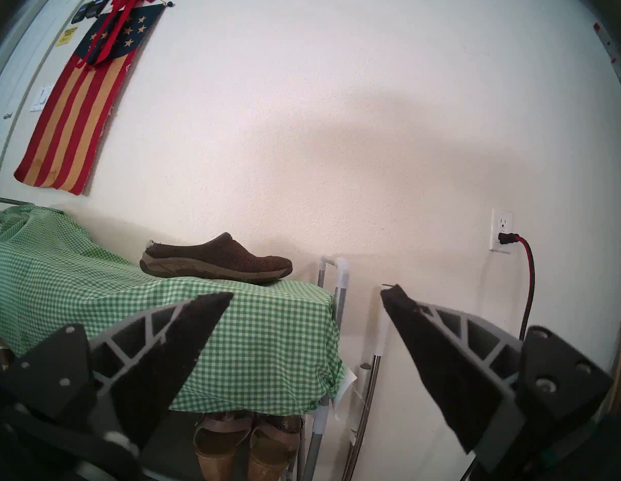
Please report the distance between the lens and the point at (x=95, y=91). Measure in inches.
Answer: 24
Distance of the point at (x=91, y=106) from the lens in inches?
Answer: 24
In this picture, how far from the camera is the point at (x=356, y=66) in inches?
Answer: 25
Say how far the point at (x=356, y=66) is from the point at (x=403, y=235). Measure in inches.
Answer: 19
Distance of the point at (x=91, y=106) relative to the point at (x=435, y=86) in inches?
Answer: 41
